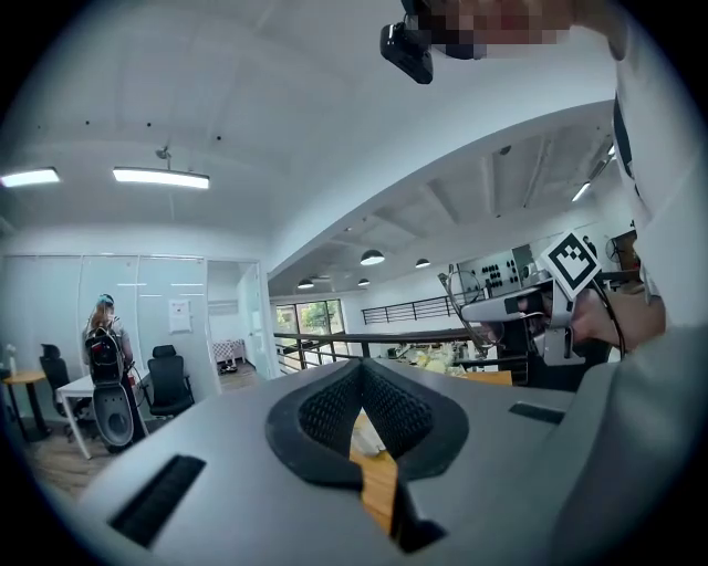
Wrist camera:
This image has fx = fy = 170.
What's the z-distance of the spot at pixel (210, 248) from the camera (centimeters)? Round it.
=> 223 cm from the camera.
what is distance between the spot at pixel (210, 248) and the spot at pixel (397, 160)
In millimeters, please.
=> Just about 2987 mm.
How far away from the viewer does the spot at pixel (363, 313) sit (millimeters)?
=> 9160 mm or so.
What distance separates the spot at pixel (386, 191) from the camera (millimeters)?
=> Roughly 1298 mm from the viewpoint.
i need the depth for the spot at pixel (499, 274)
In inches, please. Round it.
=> I'd estimate 255 in.
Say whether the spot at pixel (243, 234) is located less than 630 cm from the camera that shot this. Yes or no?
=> yes
